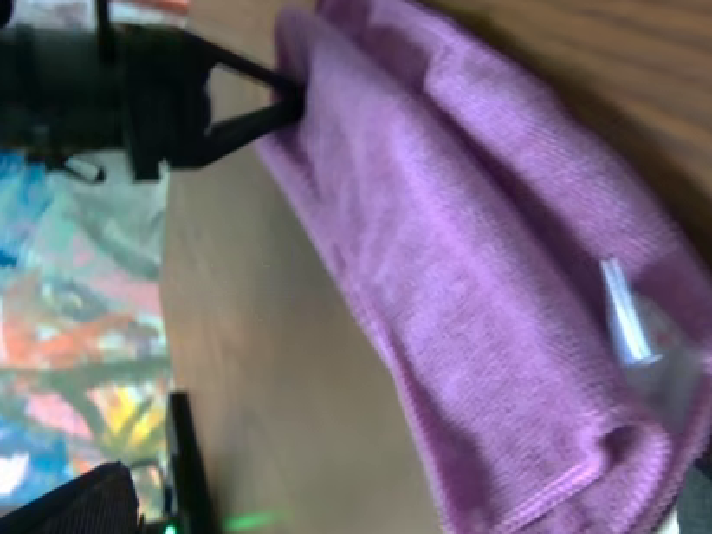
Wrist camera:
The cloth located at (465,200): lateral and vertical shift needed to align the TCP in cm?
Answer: right 2 cm / up 3 cm
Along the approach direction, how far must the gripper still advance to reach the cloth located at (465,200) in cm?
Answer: roughly 10 cm
